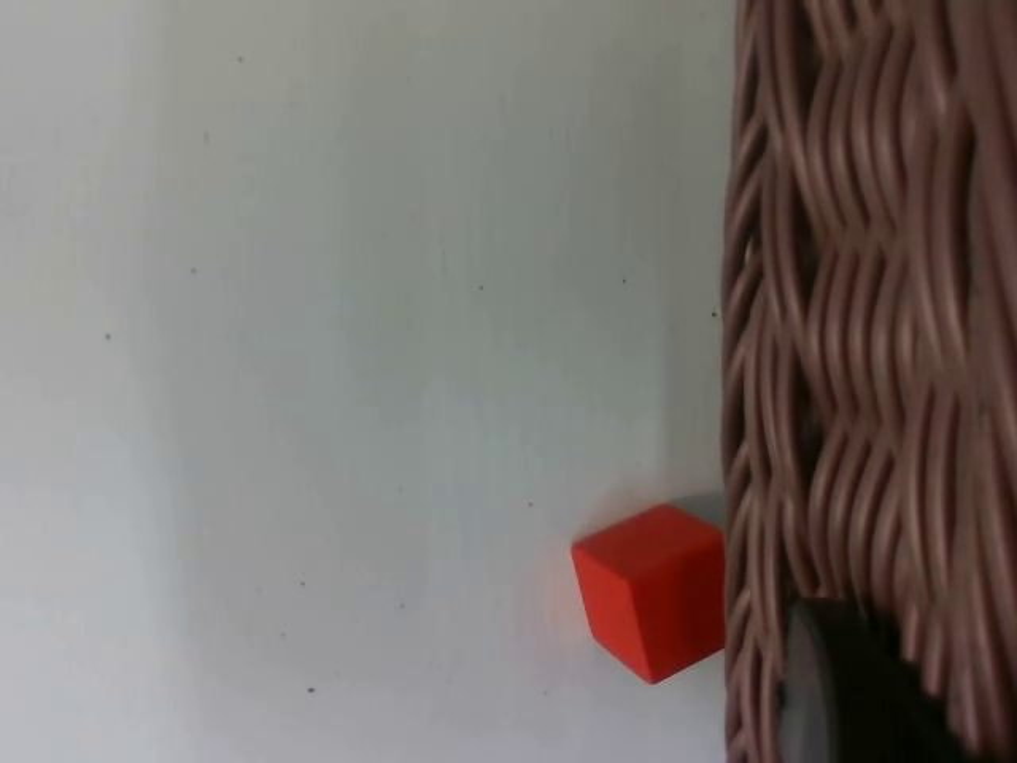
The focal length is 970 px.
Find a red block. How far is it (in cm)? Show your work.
Pixel: (652, 590)
Edge pixels: (642, 511), (682, 670)
Size in the image = √((682 − 642)² + (670 − 511)²) = 164 px
True size ≈ 4.1 cm
Depth = focal length × true size / size in the image = 970 × 4.1 / 164 = 24.2 cm
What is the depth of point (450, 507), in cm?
23.5
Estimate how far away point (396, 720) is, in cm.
23.8
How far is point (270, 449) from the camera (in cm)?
21.5
